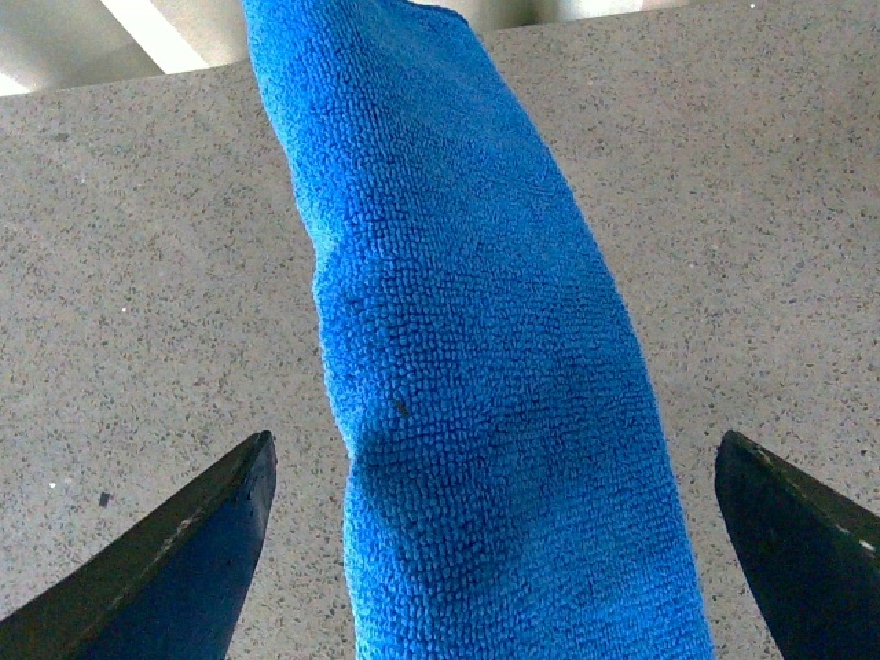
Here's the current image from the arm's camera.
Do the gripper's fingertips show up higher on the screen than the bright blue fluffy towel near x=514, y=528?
Yes.
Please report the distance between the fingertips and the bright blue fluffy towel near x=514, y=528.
Roughly 1.7 cm.
